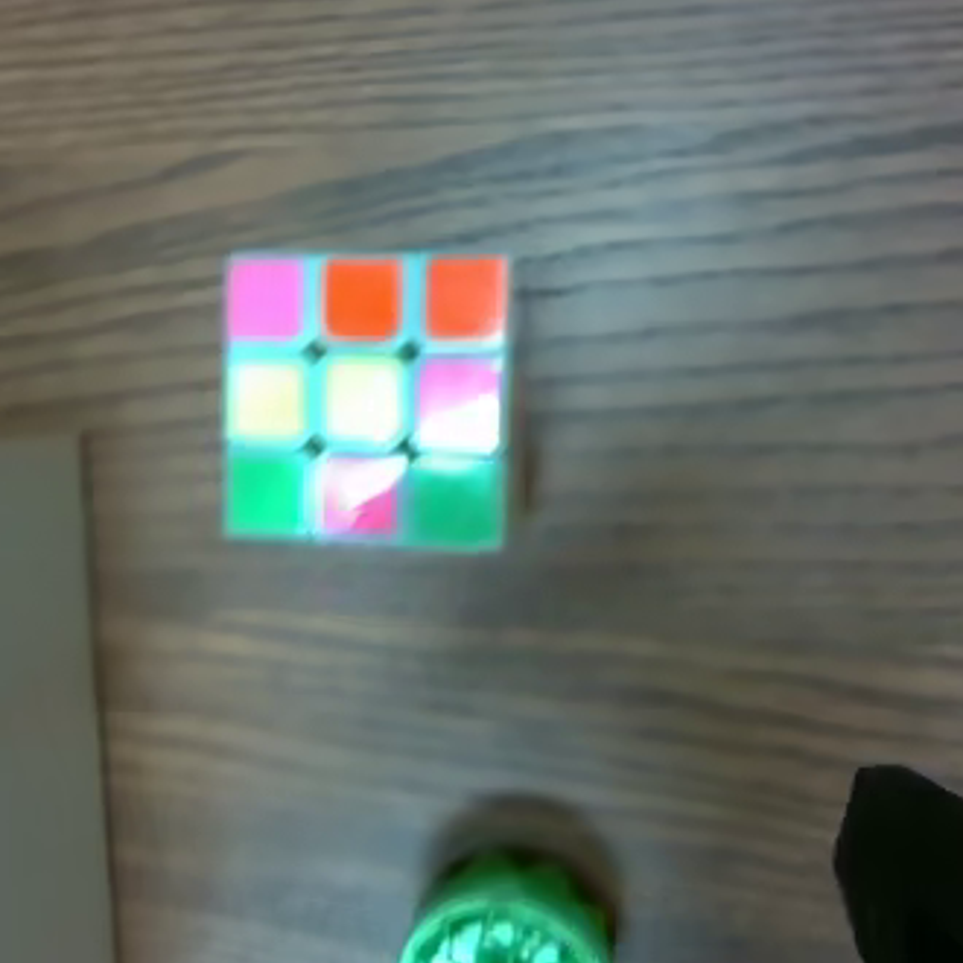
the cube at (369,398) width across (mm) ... 55
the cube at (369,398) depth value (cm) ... 17.9
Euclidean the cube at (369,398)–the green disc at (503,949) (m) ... 0.133
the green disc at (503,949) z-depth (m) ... 0.217
